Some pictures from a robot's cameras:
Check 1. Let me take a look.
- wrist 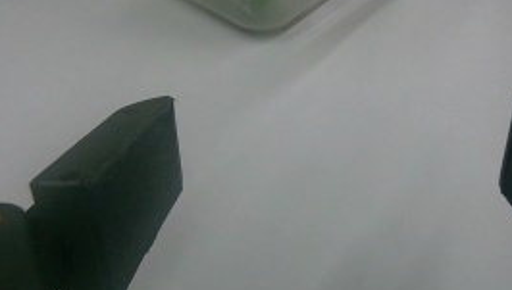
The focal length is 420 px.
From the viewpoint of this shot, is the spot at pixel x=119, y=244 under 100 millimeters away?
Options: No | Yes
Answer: Yes
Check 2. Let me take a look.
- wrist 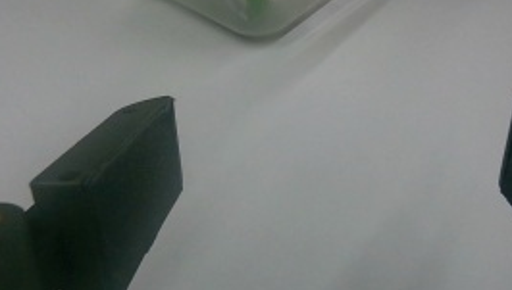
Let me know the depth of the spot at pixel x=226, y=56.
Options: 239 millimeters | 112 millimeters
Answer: 239 millimeters
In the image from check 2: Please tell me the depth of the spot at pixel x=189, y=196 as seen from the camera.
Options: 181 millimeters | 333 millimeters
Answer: 181 millimeters
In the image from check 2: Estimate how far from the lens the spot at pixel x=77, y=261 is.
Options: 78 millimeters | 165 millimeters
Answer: 78 millimeters
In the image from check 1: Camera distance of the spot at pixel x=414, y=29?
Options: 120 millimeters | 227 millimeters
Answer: 227 millimeters
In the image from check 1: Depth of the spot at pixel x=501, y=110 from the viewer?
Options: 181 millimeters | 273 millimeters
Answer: 181 millimeters
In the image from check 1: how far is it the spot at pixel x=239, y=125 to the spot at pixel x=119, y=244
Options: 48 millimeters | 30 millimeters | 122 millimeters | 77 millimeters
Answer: 122 millimeters
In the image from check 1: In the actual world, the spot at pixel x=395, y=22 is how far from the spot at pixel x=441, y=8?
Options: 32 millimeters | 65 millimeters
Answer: 32 millimeters
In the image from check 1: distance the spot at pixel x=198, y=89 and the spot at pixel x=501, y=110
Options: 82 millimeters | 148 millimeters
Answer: 148 millimeters
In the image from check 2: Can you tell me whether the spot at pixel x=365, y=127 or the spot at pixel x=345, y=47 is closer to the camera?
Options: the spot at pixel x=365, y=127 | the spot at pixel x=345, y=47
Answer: the spot at pixel x=365, y=127
